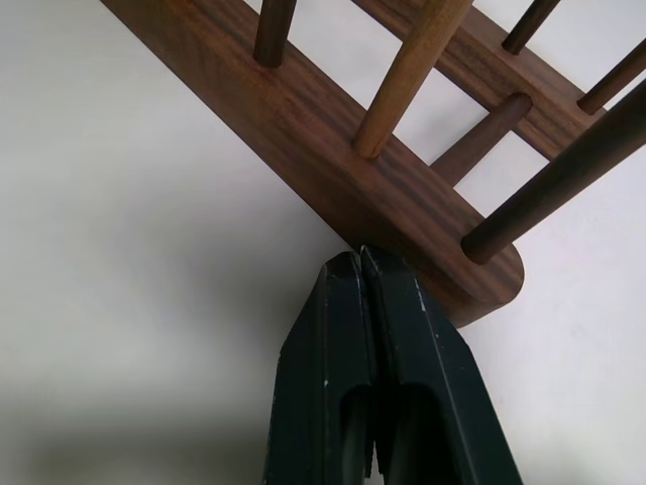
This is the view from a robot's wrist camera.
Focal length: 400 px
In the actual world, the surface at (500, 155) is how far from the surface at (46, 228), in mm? 153
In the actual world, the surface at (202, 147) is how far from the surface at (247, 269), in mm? 40
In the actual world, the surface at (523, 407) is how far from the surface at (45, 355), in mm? 111
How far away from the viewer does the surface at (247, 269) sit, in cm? 10.0
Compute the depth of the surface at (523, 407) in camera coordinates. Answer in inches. 3.9
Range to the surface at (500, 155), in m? 0.157
